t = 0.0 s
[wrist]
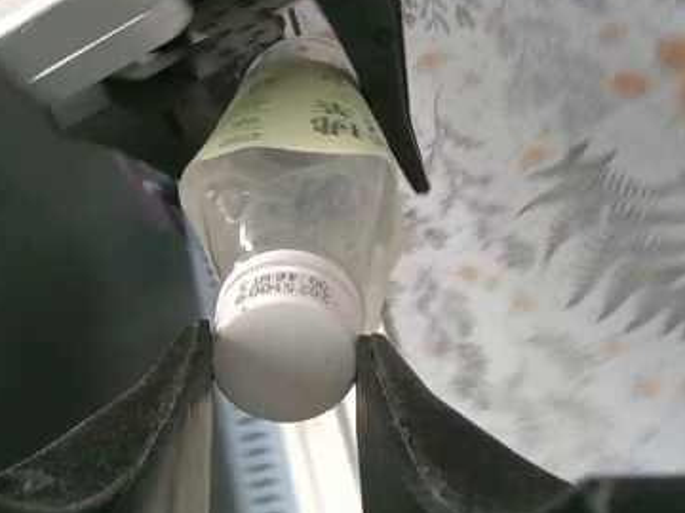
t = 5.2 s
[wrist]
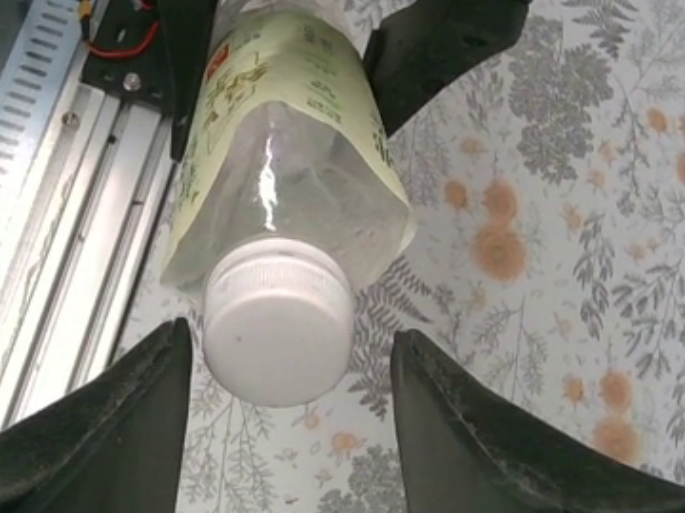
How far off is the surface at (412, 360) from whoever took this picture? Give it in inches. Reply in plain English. The surface at (412, 360) lies at roughly 5.0 inches from the camera.
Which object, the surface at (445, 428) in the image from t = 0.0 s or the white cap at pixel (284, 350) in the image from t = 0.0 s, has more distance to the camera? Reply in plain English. Between the white cap at pixel (284, 350) in the image from t = 0.0 s and the surface at (445, 428) in the image from t = 0.0 s, the one that lies farther from the camera is the white cap at pixel (284, 350) in the image from t = 0.0 s.
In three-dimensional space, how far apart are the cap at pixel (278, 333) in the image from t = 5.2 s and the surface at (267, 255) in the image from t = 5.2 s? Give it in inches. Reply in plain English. The real-world distance between the cap at pixel (278, 333) in the image from t = 5.2 s and the surface at (267, 255) in the image from t = 5.2 s is approximately 0.6 inches.
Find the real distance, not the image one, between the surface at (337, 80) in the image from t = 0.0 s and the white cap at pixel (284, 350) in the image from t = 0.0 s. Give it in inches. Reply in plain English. The direct distance between the surface at (337, 80) in the image from t = 0.0 s and the white cap at pixel (284, 350) in the image from t = 0.0 s works out to 4.7 inches.
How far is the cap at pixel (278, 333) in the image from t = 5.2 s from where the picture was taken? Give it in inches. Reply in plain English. The picture puts the cap at pixel (278, 333) in the image from t = 5.2 s at a depth of 5.6 inches.
